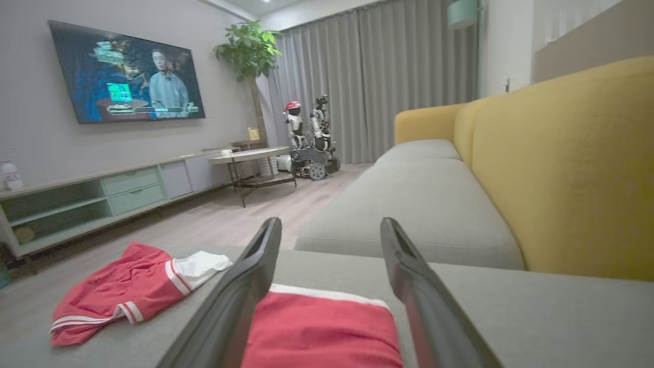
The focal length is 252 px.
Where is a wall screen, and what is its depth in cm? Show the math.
Location: (128, 76)
Endpoints: (62, 73), (194, 67)
Span in the image = √((194 − 62)² + (73 − 67)²) = 132 px
Real span ≈ 117.2 cm
Depth = focal length × real span ÷ span in the image = 252 × 117.2 ÷ 132 = 223.7 cm
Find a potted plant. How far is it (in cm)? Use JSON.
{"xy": [250, 51], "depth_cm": 310.7}
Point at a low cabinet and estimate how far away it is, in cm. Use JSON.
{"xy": [102, 188], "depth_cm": 174.4}
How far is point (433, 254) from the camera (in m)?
0.571
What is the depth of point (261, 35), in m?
3.168
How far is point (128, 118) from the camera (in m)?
2.100
